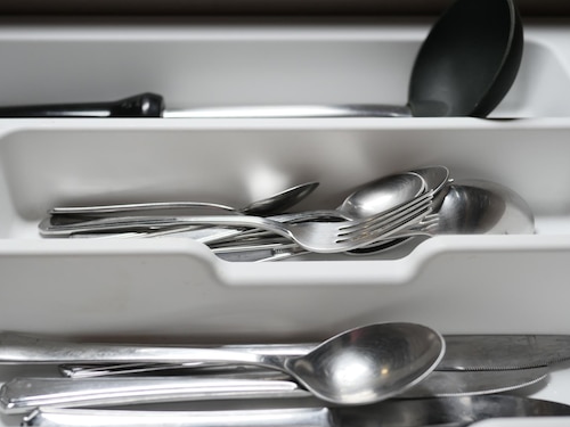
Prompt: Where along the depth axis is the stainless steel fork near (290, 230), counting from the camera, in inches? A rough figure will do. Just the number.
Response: 18

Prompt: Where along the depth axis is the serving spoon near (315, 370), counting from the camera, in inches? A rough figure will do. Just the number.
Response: 16

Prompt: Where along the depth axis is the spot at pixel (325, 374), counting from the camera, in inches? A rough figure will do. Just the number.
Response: 16

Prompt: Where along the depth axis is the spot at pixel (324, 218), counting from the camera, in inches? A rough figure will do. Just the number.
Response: 19

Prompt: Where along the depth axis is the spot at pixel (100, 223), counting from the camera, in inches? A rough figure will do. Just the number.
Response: 18

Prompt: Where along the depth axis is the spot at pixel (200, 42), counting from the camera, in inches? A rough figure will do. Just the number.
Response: 21

